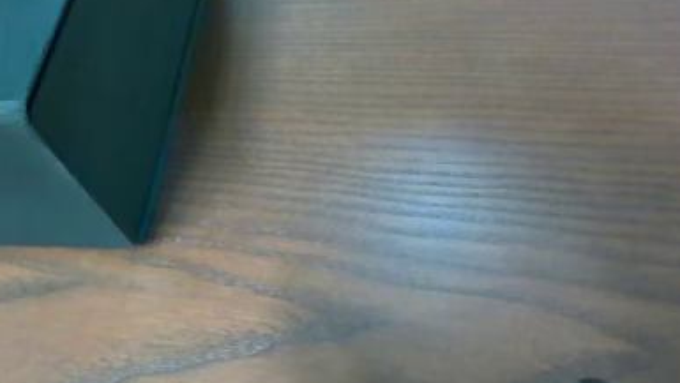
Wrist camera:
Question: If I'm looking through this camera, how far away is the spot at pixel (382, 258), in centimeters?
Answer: 20.6

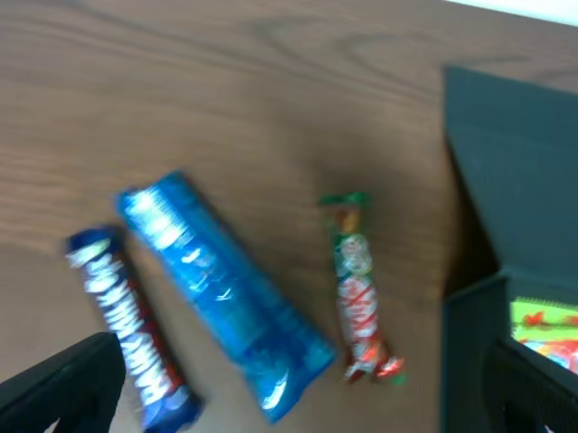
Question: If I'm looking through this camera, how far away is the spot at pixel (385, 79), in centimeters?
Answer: 37.3

